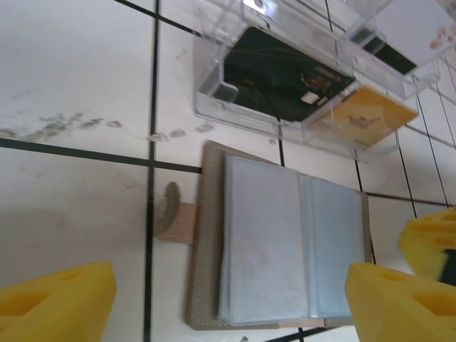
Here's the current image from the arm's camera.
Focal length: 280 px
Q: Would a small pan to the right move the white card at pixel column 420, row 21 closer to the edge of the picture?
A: no
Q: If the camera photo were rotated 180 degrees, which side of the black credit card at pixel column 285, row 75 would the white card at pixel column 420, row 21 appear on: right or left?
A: left
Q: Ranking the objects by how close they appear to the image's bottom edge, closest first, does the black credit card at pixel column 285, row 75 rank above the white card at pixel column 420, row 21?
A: yes
